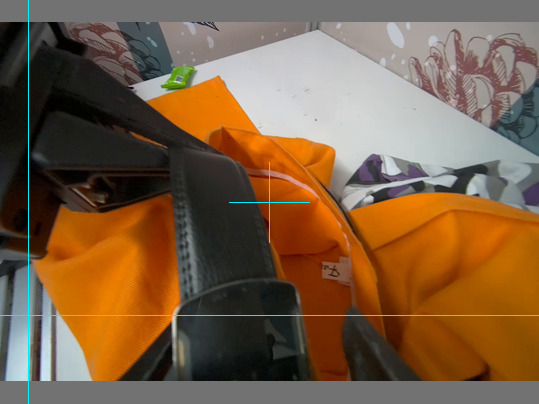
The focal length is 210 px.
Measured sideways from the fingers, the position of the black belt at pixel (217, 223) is 2 cm to the left.
